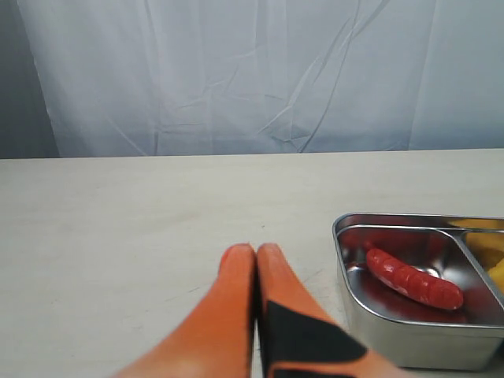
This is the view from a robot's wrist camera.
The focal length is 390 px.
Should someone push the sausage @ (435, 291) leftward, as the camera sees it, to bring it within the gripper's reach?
Yes
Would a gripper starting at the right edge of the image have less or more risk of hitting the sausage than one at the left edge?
More
